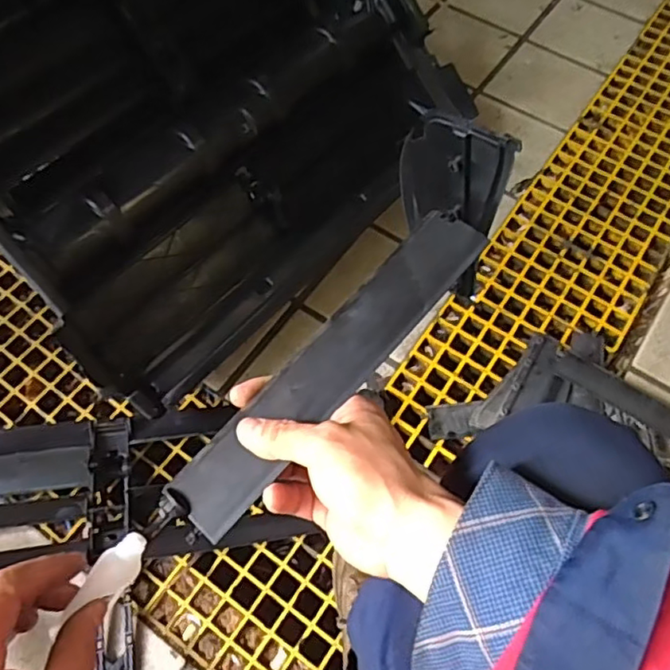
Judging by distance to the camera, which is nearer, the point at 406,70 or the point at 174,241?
the point at 174,241

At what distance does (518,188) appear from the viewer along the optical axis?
3.846 feet

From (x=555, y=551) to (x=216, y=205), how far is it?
0.81 m

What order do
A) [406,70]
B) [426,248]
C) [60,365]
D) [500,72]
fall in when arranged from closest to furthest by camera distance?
[426,248] → [60,365] → [406,70] → [500,72]

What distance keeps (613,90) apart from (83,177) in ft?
3.62

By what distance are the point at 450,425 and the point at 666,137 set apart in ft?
2.67

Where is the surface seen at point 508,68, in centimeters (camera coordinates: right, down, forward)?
(38.1, -58.8, 133.3)

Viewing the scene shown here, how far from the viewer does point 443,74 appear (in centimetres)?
111.9

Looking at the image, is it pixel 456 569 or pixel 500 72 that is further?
pixel 500 72

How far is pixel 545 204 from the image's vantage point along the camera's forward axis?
1.16 meters

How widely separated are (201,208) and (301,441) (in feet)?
2.27

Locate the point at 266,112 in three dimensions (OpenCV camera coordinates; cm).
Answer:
(-10.6, -34.5, 93.9)

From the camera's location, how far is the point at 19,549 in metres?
0.86

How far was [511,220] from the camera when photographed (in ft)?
3.73

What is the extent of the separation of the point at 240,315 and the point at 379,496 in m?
0.64

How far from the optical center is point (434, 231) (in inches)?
17.80

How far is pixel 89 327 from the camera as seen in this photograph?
80.7 cm

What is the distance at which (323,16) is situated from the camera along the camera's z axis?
1.09 m

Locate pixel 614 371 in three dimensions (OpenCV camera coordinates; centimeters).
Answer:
(45.7, 5.9, 98.8)

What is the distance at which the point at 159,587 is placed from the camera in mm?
816

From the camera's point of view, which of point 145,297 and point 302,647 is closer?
point 302,647

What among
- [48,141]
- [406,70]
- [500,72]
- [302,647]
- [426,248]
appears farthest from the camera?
[500,72]

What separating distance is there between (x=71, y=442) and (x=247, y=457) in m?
0.57
